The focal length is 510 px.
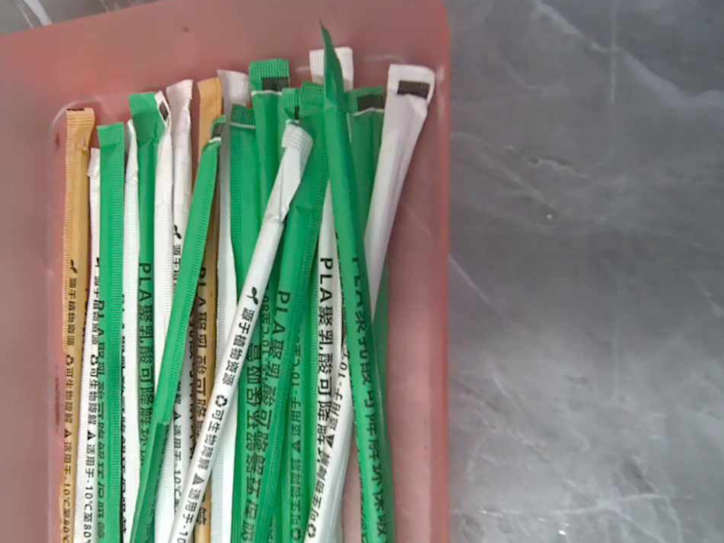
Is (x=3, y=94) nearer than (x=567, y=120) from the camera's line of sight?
No

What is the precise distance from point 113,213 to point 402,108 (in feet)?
0.39

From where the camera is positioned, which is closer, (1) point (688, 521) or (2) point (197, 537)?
(1) point (688, 521)

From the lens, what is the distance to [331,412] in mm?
168

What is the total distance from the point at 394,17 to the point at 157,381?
5.59 inches

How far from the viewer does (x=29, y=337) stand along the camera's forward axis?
210mm

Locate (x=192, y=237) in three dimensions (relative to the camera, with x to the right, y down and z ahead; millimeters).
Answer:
(-63, -11, 182)

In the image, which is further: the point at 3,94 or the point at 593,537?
the point at 3,94

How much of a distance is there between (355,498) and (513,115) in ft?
0.43

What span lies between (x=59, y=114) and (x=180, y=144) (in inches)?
2.63

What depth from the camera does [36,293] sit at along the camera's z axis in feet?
0.70

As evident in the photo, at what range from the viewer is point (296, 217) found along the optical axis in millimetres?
175

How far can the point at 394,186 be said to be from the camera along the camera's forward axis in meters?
0.17

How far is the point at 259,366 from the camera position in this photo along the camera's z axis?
183 mm

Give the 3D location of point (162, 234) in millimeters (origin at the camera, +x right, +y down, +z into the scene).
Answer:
(-78, -13, 192)

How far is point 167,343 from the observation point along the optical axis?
0.18m

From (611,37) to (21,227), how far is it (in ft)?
0.76

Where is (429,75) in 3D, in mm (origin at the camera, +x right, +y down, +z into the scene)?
(21, -60, 173)

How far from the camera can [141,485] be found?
0.603 feet

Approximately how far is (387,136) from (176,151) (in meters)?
0.08

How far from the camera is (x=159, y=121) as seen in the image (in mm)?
194
